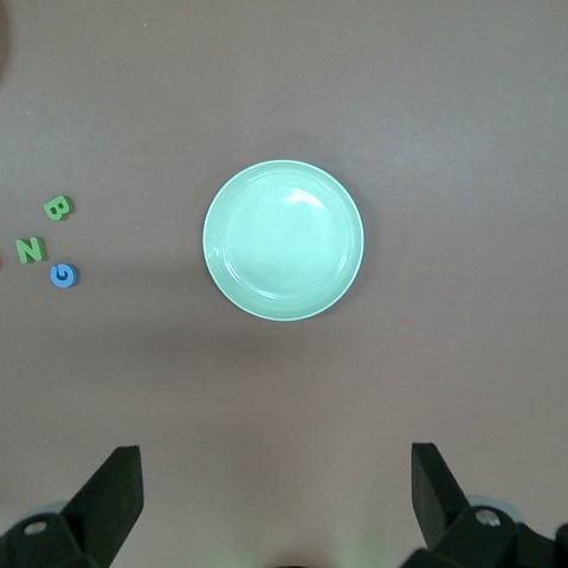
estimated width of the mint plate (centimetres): 19.9
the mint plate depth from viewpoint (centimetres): 58.4
